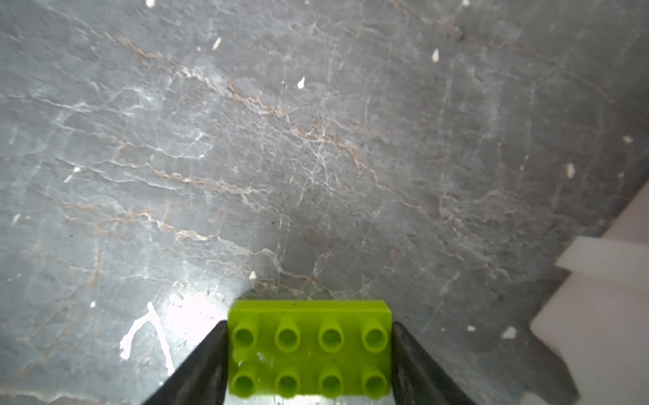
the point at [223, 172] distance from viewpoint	97 mm
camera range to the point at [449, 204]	96 mm
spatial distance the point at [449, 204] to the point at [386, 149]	35 mm
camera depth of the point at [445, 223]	96 mm
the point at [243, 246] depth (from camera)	98 mm
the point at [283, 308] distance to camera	88 mm
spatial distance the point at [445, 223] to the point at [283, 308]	75 mm
